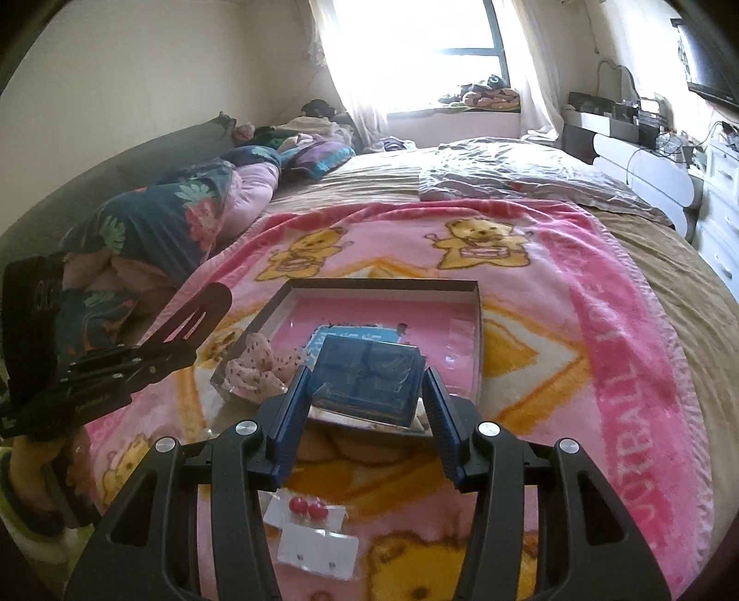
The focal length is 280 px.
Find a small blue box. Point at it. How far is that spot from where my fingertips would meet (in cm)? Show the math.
Where the fingertips would meet: pixel (369, 382), depth ≈ 12.9 cm
Small blue box: pixel (360, 378), depth ≈ 10.2 cm
Ahead = object depth − fingertip depth = 10.2 − 12.9 = -2.7 cm
Right of the fingertips ≈ -0.3 cm
Down from the fingertips ≈ -0.9 cm
Straight-line distance = √(ahead² + right² + down²) = √((-2.7)² + (-0.3)² + (-0.9)²) = 2.9 cm
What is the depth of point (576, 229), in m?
0.469
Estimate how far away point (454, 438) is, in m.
0.074
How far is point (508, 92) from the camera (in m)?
1.852
